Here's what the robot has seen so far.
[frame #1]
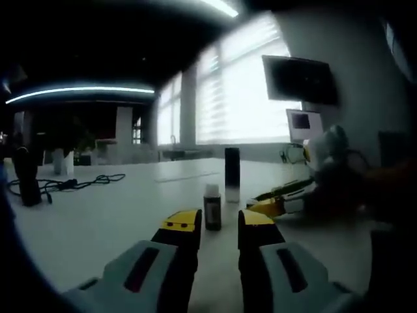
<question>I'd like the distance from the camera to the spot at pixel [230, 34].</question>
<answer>164 cm</answer>
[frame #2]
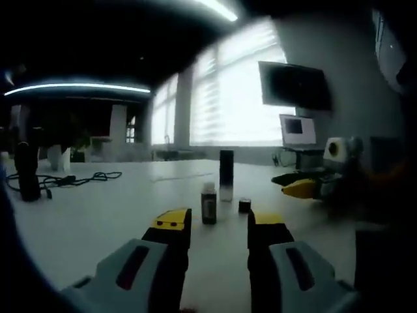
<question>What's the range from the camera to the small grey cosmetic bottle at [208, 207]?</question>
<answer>21 cm</answer>
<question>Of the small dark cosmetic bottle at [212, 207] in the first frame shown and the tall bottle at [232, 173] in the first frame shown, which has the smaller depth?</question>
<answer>the small dark cosmetic bottle</answer>
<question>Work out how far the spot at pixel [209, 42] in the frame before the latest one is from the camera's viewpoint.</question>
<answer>204 cm</answer>
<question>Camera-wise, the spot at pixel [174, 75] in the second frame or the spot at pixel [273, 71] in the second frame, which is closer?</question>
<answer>the spot at pixel [273, 71] in the second frame</answer>
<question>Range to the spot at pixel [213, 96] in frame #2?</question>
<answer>197 cm</answer>
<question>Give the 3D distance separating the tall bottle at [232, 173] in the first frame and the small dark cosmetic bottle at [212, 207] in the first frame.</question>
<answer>12 cm</answer>
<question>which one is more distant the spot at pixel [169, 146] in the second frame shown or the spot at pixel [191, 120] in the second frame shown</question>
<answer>the spot at pixel [169, 146] in the second frame shown</answer>
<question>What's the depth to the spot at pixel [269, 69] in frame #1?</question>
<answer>79 cm</answer>
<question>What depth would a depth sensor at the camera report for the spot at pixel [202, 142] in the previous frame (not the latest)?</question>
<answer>225 cm</answer>
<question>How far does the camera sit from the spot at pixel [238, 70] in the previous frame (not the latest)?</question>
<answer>161 cm</answer>
